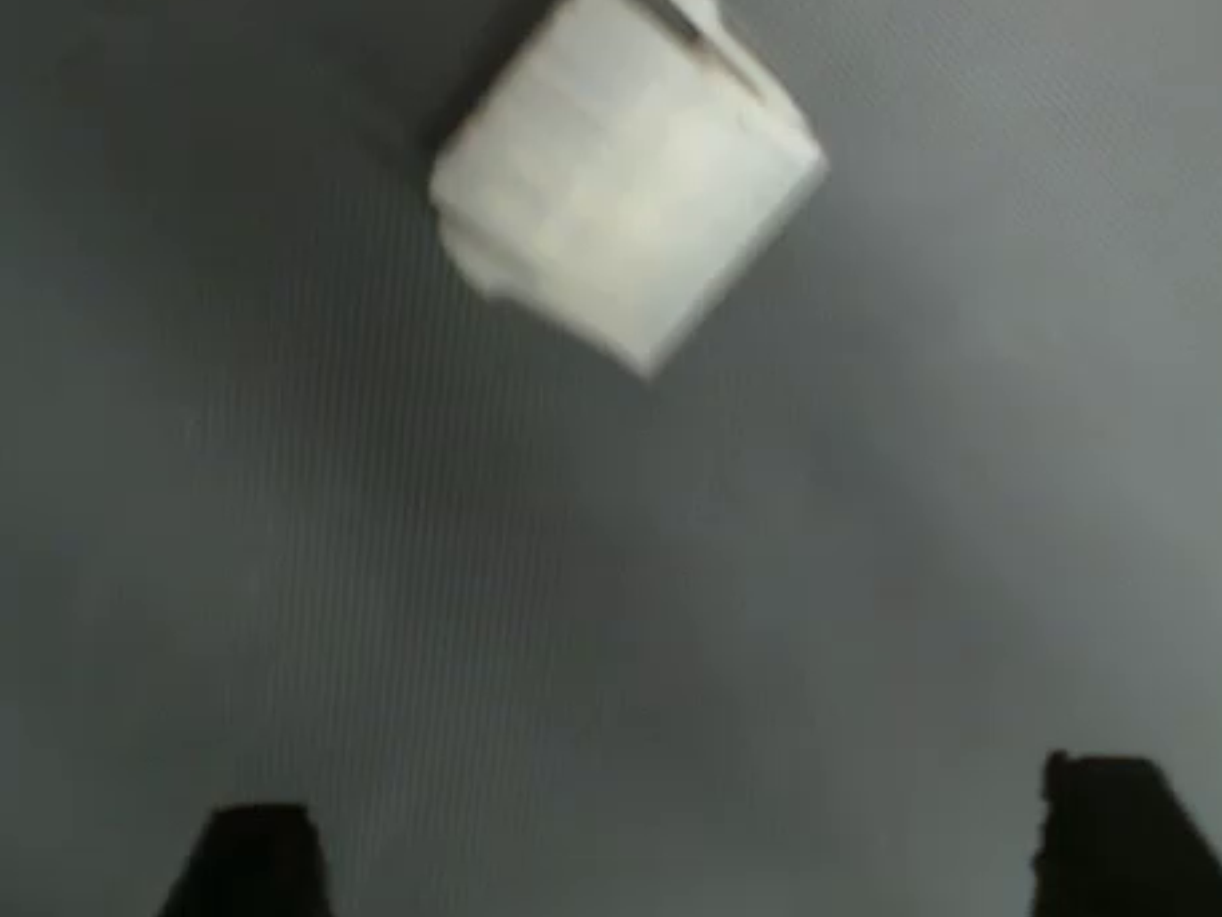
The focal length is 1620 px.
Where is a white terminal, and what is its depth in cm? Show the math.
Location: (624, 167)
Edge pixels: (490, 51), (743, 270)
Size in pixels = √((743 - 490)² + (270 - 51)²) = 335 px
Real size ≈ 2.9 cm
Distance = focal length · real size / size in pixels = 1620 · 2.9 / 335 = 14.0 cm
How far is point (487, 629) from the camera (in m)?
0.161
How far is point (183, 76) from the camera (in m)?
0.141
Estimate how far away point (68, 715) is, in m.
0.161
